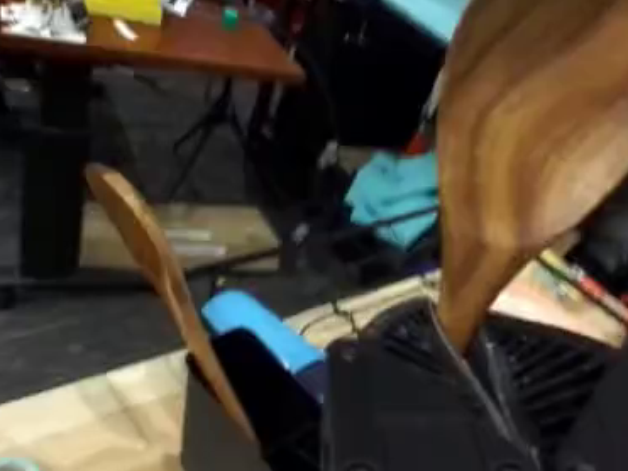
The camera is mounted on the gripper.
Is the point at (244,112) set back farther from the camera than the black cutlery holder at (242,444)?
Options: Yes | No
Yes
